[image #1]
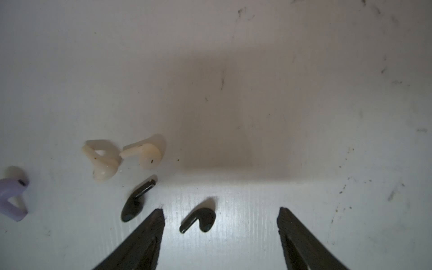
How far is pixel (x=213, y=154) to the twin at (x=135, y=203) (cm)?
7.1 centimeters
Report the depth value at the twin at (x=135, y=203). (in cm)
11.8 centimeters
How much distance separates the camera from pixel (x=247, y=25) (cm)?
11.7 centimeters
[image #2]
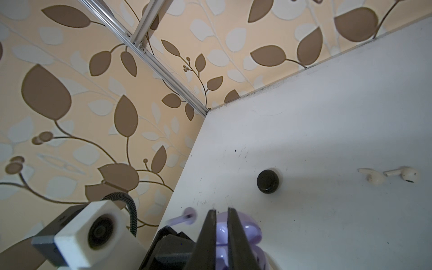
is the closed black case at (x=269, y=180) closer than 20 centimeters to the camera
nope
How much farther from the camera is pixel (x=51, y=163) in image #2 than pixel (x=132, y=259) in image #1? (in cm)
36.9 centimeters
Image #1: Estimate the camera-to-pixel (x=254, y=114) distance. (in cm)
12.2 centimeters
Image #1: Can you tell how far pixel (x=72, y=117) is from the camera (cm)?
11.6 centimeters
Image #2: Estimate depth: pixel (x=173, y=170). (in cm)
68.5 centimeters
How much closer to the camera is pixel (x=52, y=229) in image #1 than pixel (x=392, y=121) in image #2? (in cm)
13.4 centimeters
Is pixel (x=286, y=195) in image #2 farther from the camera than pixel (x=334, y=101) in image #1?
yep
